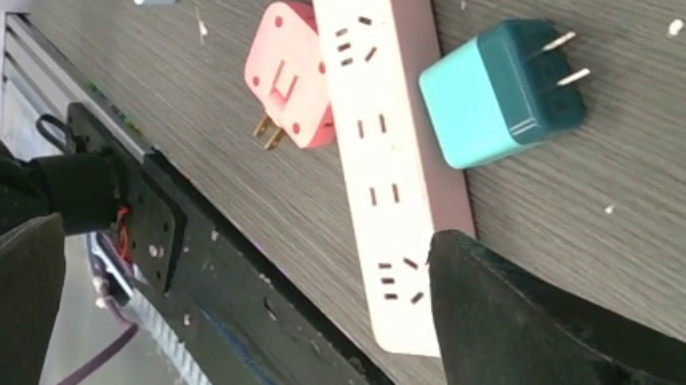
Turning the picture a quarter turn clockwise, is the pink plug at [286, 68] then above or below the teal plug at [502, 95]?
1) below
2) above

2) above

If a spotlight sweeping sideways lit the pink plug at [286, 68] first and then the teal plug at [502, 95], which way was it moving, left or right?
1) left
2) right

2) right

